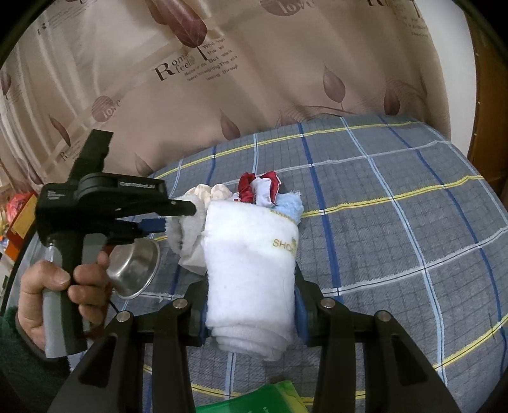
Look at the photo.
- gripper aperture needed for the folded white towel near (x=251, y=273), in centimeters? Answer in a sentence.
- The real width of the folded white towel near (x=251, y=273) is roughly 4.3 centimeters.
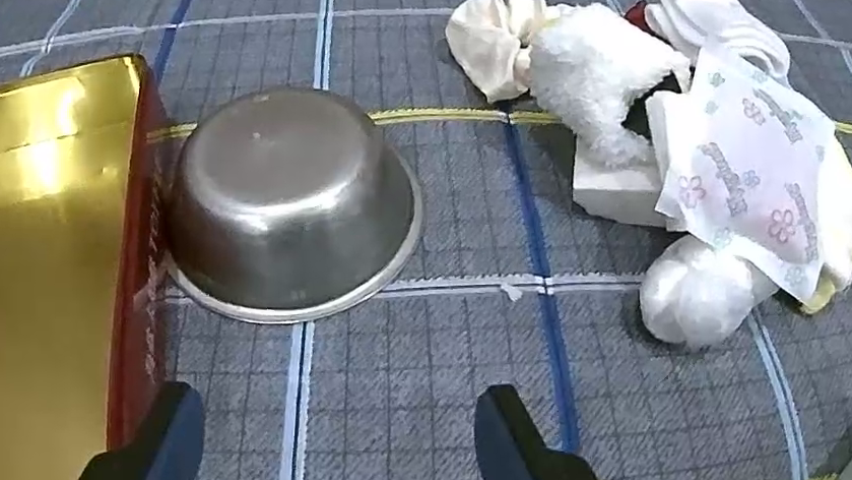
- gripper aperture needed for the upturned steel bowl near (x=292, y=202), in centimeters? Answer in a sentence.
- The real width of the upturned steel bowl near (x=292, y=202) is roughly 11.9 centimeters.
